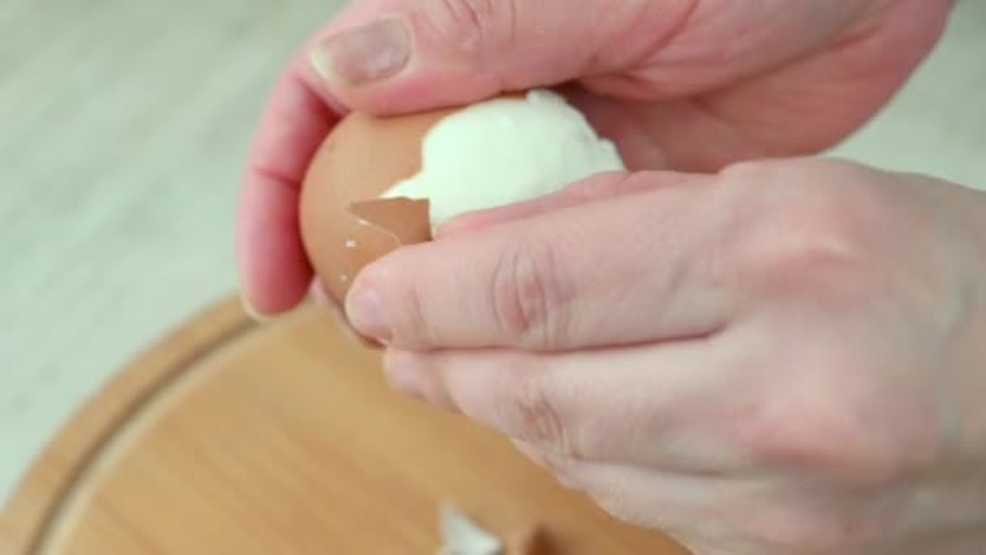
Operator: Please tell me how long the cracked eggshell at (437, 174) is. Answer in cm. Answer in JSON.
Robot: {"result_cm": 5.2}
